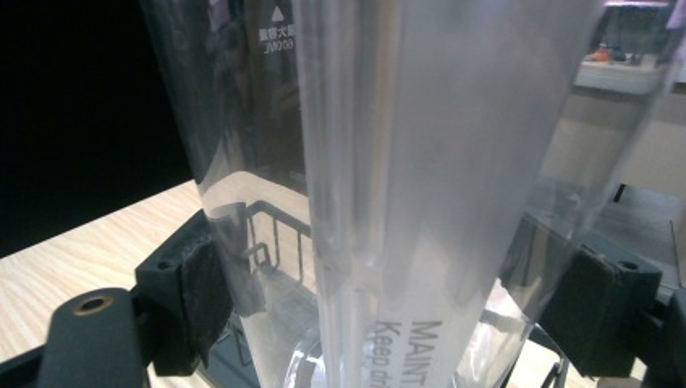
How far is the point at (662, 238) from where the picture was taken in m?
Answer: 1.522 metres
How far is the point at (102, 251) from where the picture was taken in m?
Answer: 0.383 metres
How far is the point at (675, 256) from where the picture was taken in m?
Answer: 1.404 metres
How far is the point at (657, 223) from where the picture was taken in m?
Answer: 1.618 metres
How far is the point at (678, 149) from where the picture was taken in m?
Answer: 1.184 metres
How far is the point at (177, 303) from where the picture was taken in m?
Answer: 0.065 metres
